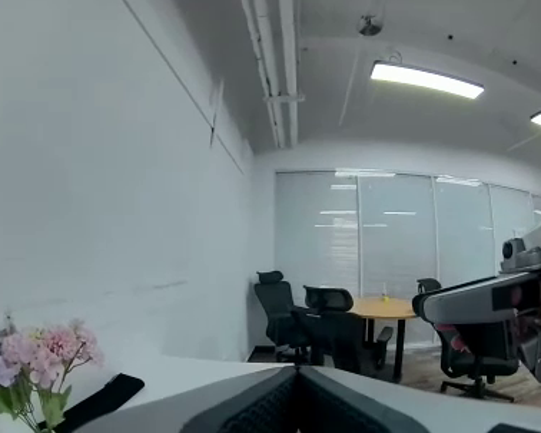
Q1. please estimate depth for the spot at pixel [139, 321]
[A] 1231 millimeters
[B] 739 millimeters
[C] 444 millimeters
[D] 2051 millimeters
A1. B

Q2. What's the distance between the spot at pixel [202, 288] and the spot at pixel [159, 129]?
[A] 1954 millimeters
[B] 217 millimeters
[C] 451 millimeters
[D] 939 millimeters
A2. D

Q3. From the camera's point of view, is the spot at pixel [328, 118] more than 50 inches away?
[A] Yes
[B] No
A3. A

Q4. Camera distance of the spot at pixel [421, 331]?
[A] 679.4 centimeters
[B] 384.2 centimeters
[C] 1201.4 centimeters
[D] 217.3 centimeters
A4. D

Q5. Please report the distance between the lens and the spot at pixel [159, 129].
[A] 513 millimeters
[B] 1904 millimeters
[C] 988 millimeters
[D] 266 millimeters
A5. C

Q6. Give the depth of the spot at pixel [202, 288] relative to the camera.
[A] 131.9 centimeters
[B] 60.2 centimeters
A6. A

